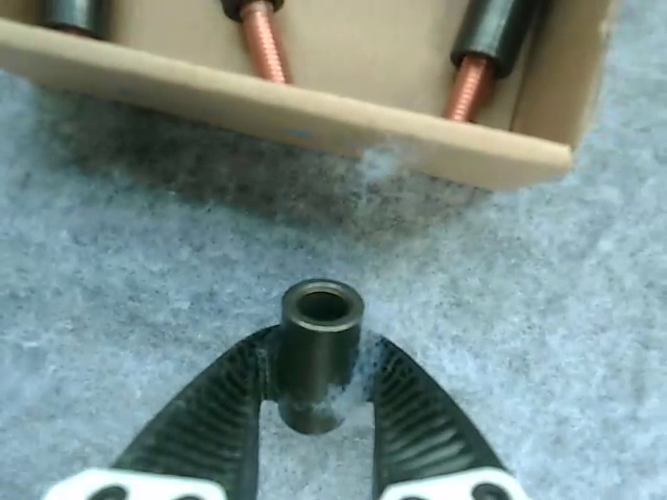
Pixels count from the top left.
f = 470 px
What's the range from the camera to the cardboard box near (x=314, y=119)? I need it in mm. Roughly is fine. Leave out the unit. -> 101
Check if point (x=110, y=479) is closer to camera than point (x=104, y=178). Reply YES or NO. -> YES.
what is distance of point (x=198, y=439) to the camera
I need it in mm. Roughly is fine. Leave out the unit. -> 85
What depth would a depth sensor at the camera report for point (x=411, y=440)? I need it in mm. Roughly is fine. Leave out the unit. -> 89
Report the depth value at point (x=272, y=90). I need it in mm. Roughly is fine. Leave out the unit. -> 95
